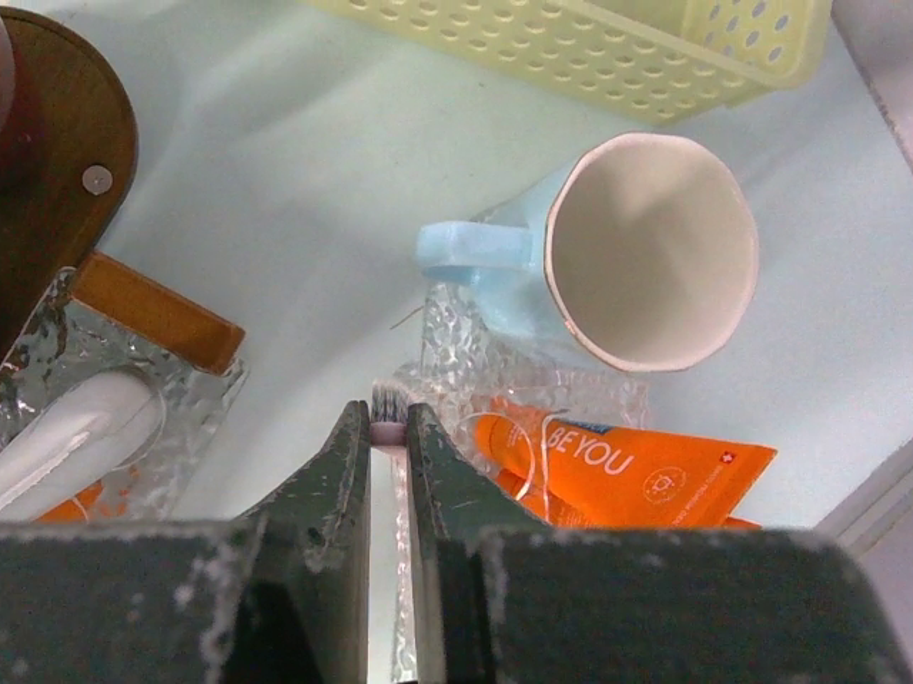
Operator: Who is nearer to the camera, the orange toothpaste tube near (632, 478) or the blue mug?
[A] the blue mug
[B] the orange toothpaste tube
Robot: [B]
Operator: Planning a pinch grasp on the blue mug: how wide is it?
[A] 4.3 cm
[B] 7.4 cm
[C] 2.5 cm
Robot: [B]
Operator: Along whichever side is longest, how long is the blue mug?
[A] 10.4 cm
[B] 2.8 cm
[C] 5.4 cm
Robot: [A]
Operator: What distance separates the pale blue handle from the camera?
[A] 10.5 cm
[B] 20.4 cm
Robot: [B]
